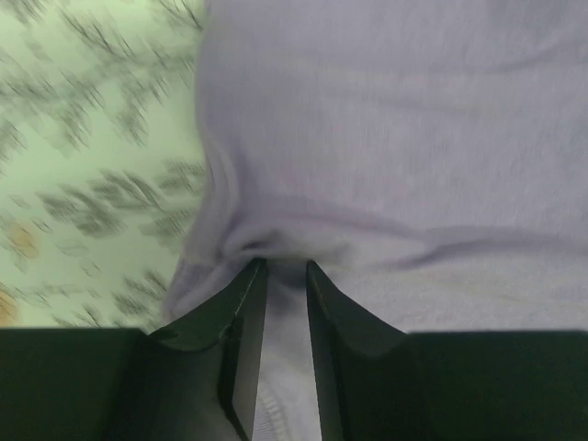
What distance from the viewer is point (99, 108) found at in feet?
0.431

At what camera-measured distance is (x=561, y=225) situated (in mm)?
140

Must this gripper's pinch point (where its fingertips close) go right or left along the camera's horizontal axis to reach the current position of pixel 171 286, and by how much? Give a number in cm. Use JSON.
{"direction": "left", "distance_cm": 4.8}

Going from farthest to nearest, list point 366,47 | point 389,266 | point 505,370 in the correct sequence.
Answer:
point 389,266 > point 366,47 > point 505,370

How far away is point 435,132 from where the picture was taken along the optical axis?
13.3 centimetres

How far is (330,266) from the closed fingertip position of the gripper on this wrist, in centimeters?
2.0

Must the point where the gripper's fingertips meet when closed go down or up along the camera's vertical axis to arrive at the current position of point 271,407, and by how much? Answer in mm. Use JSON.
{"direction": "down", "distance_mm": 70}

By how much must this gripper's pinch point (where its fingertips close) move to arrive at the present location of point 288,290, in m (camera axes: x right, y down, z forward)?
(0.002, 0.011, 0.005)

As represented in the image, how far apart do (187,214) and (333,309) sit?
0.077 metres

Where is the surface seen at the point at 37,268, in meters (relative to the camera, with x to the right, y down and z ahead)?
(-0.107, 0.019, 0.153)

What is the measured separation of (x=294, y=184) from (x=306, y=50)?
47 mm

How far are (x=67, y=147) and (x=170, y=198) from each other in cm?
4.3

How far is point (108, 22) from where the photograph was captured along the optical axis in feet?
0.401

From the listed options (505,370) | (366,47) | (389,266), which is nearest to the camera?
(505,370)

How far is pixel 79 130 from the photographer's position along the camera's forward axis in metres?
0.134

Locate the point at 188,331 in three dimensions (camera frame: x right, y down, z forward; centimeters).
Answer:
(-2.1, 2.3, 7.6)

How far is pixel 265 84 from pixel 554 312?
0.155 metres

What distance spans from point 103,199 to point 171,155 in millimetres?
34

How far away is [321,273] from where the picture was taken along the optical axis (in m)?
0.125

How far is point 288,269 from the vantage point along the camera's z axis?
5.95 inches

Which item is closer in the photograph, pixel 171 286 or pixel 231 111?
pixel 231 111

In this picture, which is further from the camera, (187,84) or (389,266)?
(389,266)

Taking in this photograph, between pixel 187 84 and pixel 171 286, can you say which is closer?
pixel 187 84

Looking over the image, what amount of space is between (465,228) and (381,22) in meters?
0.082

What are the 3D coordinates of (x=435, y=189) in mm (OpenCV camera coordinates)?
(57, -13, 138)

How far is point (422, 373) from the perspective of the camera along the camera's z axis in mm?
31

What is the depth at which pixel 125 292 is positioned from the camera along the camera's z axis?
0.512 feet
